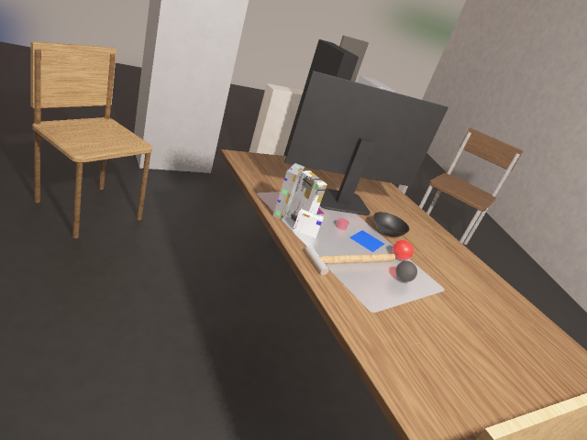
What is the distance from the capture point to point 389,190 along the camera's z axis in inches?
79.45

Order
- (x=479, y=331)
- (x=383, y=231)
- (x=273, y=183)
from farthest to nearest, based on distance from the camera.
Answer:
(x=273, y=183) → (x=383, y=231) → (x=479, y=331)

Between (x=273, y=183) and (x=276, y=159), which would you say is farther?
(x=276, y=159)

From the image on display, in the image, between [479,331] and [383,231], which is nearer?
[479,331]

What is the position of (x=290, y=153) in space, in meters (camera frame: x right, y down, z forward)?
(-0.012, -0.244, 1.573)

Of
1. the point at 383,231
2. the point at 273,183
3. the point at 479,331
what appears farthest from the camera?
the point at 273,183

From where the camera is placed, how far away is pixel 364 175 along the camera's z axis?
169.6 centimetres

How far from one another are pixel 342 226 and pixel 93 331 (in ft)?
3.609

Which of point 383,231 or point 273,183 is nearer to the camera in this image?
point 383,231

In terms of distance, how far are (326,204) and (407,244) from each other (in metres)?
0.359

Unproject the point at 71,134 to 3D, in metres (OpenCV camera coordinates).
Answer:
(-1.109, -0.429, 2.148)

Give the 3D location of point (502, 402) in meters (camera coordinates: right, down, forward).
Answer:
(0.501, 0.440, 1.032)

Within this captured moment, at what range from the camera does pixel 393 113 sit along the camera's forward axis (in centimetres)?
157.6

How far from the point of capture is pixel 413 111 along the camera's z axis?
158.9 cm

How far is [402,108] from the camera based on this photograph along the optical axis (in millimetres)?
1573

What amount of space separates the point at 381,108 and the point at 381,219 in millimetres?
418

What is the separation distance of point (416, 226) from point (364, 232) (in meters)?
0.305

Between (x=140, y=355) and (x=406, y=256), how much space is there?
3.642 feet

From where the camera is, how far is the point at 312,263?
130.4 centimetres

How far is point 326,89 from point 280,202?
0.419m

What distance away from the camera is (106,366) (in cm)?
163.0

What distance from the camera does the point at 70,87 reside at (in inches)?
85.87

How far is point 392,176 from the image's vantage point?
1727 millimetres
